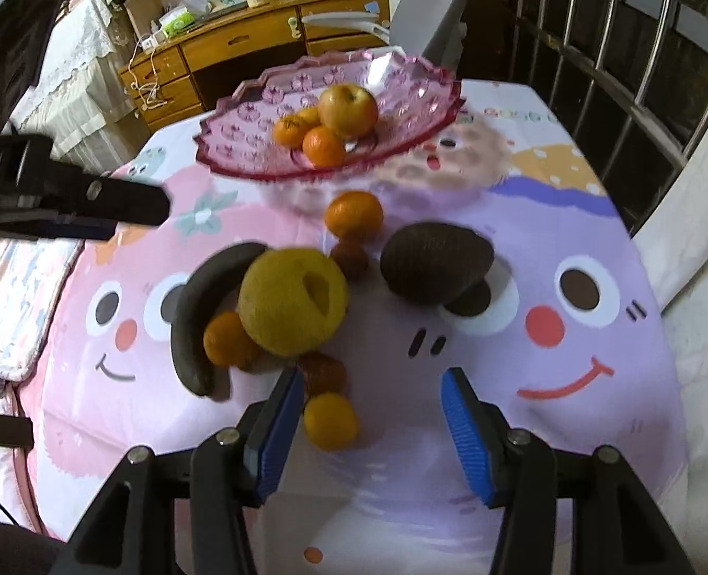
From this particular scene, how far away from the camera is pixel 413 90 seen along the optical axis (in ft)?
1.026

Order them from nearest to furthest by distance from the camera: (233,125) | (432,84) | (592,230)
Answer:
(592,230), (432,84), (233,125)

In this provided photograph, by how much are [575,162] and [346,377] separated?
0.336 meters

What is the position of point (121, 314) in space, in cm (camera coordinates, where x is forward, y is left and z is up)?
(26.4, 24.0, -2.7)

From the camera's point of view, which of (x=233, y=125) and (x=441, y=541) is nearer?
(x=441, y=541)

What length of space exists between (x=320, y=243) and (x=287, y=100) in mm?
227

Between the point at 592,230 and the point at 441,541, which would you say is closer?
the point at 441,541

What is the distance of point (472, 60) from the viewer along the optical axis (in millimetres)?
655

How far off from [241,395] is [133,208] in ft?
0.509

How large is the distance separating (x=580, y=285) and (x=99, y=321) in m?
0.466

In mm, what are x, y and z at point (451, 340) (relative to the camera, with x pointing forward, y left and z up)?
(209, -66, -36)

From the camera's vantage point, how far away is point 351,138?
31.3 centimetres

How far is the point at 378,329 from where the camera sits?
0.725 feet

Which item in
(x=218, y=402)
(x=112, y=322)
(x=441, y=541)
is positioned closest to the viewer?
(x=441, y=541)

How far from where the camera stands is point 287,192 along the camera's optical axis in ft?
1.000

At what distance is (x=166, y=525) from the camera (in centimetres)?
4.9

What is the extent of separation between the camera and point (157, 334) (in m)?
0.246

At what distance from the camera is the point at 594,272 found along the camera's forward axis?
214mm

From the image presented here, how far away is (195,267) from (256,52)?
48.45 inches

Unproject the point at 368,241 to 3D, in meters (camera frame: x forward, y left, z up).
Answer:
(0.258, -0.012, 0.037)

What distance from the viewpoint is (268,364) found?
0.219 meters

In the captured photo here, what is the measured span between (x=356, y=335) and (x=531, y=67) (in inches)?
29.22
